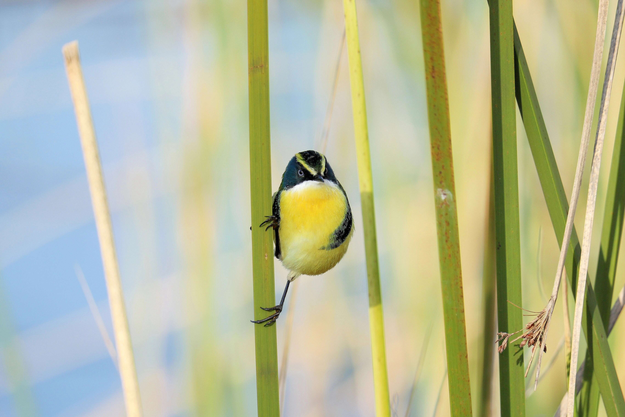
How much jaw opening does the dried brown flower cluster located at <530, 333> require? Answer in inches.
1.0in
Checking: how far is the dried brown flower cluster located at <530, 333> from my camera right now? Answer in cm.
23.5cm
